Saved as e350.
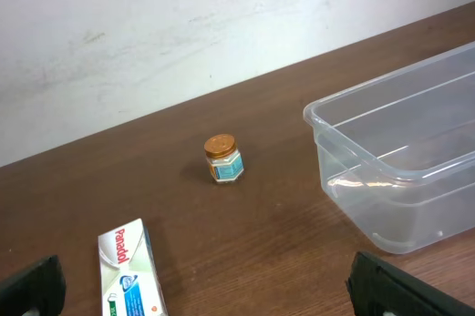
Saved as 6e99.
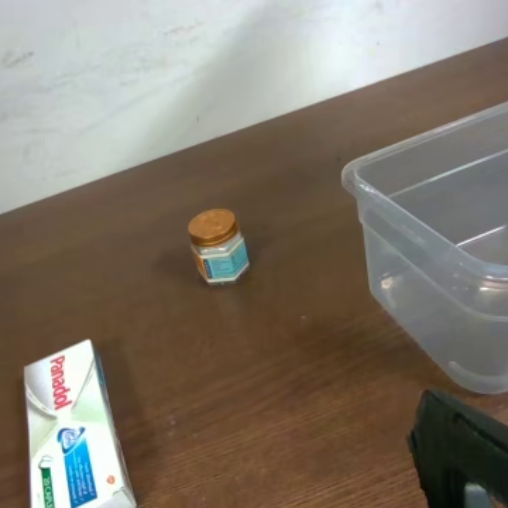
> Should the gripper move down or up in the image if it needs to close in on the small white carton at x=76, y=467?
down
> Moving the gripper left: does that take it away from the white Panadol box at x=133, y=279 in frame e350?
no
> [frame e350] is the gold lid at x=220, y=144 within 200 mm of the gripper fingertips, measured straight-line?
no
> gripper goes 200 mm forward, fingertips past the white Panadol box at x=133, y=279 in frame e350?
yes
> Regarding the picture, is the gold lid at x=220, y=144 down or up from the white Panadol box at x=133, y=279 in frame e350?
up
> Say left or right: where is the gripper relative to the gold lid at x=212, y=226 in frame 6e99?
left
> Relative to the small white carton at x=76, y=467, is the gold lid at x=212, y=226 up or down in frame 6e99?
up
